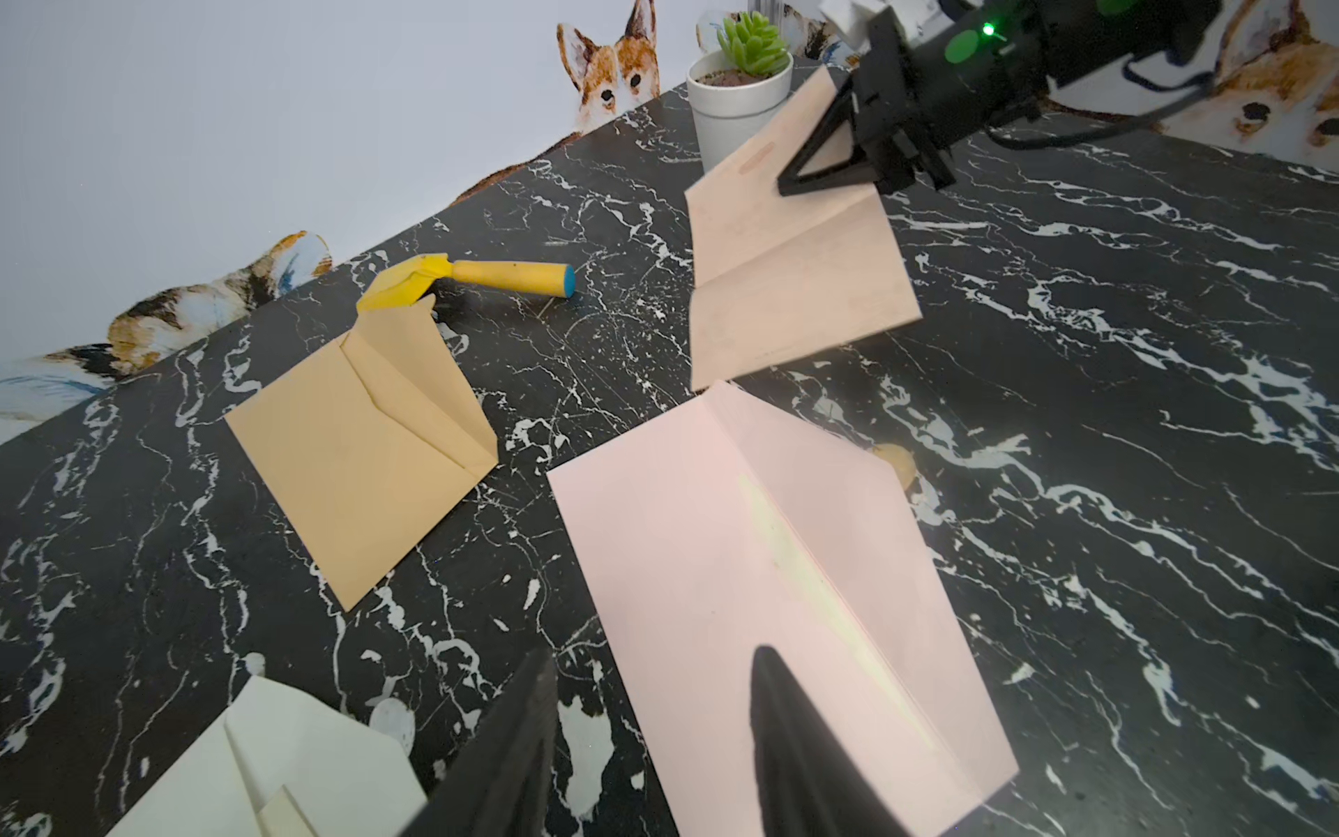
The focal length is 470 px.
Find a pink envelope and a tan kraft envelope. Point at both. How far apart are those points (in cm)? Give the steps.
Pink envelope: pixel (723, 551), depth ~ 24.7 cm
Tan kraft envelope: pixel (364, 464), depth ~ 31.2 cm
Offset in the image plane ~ 23.2 cm
Depth offset = 31.2 - 24.7 = 6.5 cm
Distance = sqrt(offset in the image plane**2 + depth offset**2) = sqrt(23.2**2 + 6.5**2) = 24.1 cm
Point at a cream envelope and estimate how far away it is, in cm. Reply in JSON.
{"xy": [289, 766], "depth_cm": 21.5}
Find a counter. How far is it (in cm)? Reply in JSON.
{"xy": [1086, 436], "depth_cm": 25.8}
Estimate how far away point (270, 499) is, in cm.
30.9
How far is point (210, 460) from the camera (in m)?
0.34
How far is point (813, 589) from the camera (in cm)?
23.0
